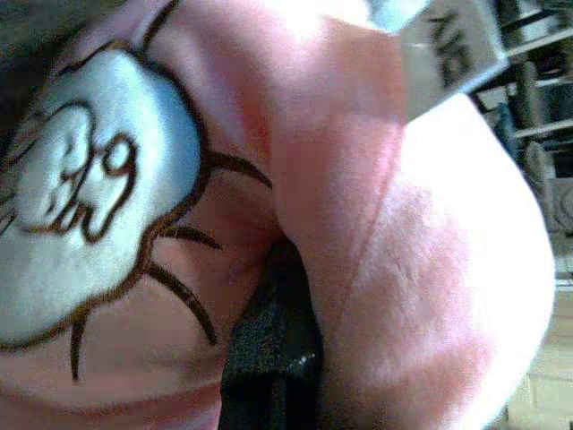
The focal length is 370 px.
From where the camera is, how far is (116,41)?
0.312ft

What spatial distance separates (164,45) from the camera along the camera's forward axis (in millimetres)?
91

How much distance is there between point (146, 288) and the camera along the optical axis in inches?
3.25

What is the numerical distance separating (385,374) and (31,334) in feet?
0.28

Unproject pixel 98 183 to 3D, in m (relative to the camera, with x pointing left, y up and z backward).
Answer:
(0.047, 0.008, -0.089)

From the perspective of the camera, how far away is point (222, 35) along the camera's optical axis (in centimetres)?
8.1

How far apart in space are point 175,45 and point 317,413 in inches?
3.51

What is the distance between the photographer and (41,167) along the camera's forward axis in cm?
9.2

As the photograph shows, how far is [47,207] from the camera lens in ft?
0.30

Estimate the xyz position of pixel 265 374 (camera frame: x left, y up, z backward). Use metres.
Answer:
(0.004, -0.026, -0.060)

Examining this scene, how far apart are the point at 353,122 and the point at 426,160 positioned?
0.01 meters

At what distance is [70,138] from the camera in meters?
0.09

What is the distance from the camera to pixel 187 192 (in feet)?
0.28

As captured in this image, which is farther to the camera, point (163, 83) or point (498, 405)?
point (163, 83)

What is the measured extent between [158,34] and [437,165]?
0.07m

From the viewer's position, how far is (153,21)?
0.09 metres

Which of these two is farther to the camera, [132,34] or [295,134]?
[132,34]

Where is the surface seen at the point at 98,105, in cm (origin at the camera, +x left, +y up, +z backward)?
(4.7, 2.7, -9.0)

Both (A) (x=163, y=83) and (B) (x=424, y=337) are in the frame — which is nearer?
(B) (x=424, y=337)

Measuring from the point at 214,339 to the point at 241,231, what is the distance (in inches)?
0.99

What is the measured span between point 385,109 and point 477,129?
20mm
